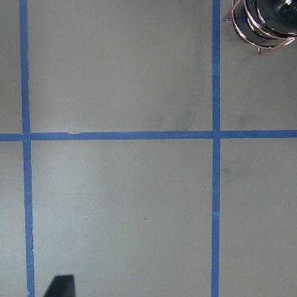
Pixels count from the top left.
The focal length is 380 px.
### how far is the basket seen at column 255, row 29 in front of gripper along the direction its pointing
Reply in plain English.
The remaining forward travel before the fingers are even with the basket seen at column 255, row 29 is 9.5 in.

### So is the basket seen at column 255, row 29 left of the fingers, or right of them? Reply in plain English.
Horizontally, the basket seen at column 255, row 29 is offset from the gripper to the right.

